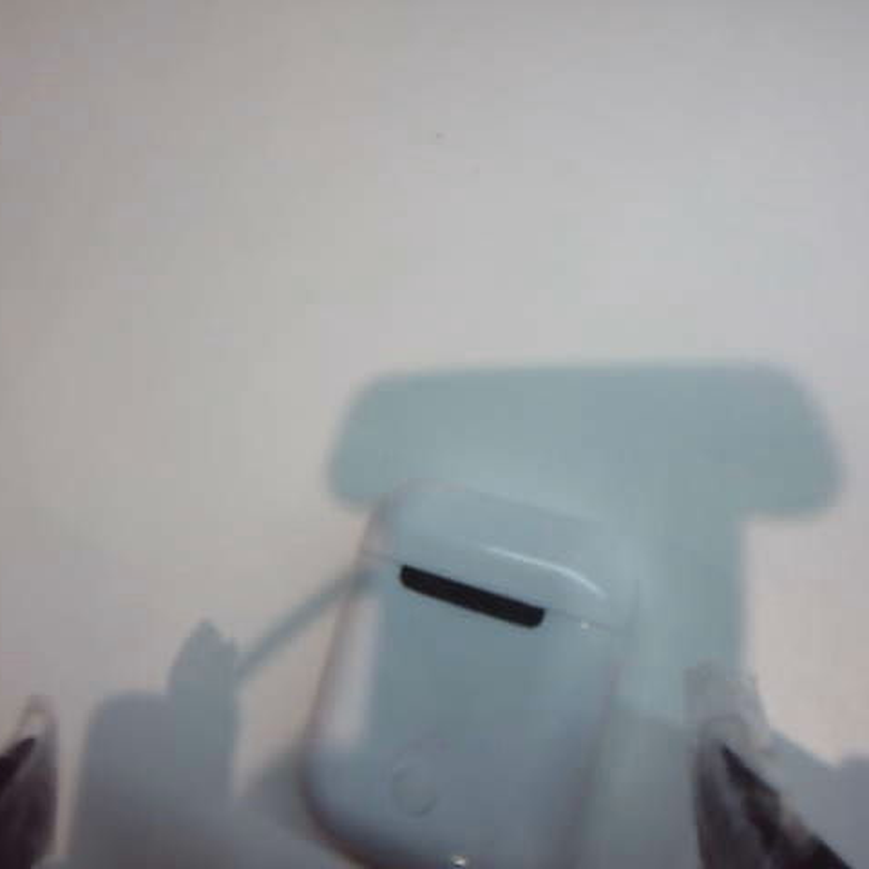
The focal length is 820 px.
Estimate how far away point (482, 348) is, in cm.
15.6
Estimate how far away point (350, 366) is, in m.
0.163
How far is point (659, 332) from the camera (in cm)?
14.7
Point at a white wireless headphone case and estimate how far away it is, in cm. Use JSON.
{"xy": [462, 705], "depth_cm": 12.0}
